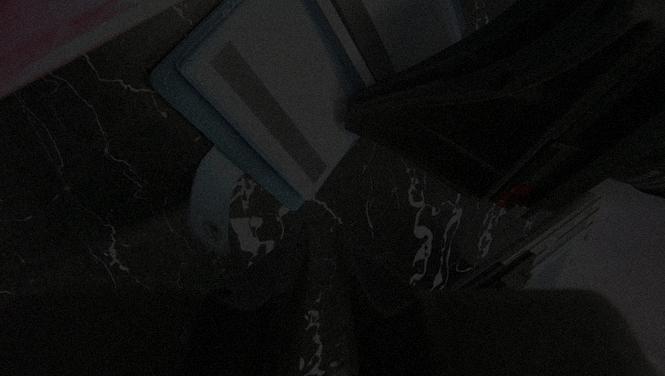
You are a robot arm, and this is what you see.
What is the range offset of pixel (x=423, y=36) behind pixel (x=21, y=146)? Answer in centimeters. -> 8.2
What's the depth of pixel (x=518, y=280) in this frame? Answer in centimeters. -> 47.5
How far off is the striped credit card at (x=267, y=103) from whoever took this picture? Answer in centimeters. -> 15.6
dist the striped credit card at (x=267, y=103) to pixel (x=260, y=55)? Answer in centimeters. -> 2.1
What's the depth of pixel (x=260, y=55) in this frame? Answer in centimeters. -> 14.6
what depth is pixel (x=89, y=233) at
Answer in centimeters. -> 14.7
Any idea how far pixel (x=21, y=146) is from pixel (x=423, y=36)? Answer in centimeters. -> 20.4
